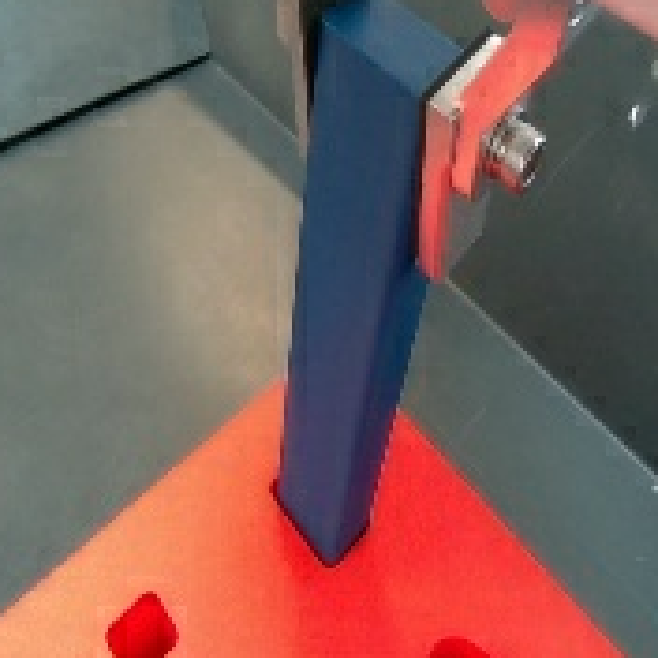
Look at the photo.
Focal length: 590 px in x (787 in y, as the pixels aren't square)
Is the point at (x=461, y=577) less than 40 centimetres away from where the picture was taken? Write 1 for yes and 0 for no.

1

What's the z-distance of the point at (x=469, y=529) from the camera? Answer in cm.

Looks like 22.2 centimetres.

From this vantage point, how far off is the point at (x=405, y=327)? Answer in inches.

It's roughly 6.2 inches from the lens.

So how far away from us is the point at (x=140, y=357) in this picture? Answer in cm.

Roughly 31.8 centimetres.

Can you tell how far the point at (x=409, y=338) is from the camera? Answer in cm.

16.2 centimetres from the camera.

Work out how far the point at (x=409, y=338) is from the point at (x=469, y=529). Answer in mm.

87 millimetres or so.

